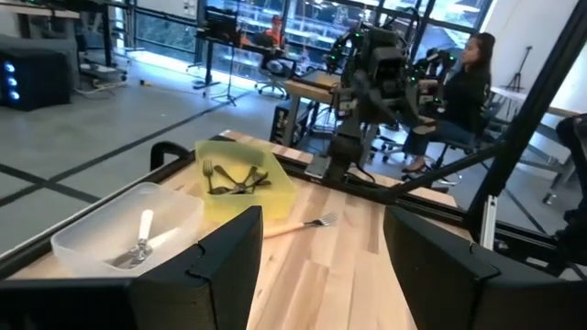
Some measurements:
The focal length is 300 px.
[INFO] closest between the surface at (132, 76) and the surface at (515, 117): The surface at (515, 117)
[INFO] closest between the surface at (570, 180) and the surface at (195, 231): The surface at (195, 231)
[INFO] closest between the surface at (331, 201) and the surface at (386, 92): The surface at (386, 92)
[INFO] the surface at (195, 231) ↔ the surface at (331, 201) distance: 34.2 centimeters
[INFO] the surface at (310, 192) to the surface at (570, 180) straight line: 420.6 centimeters
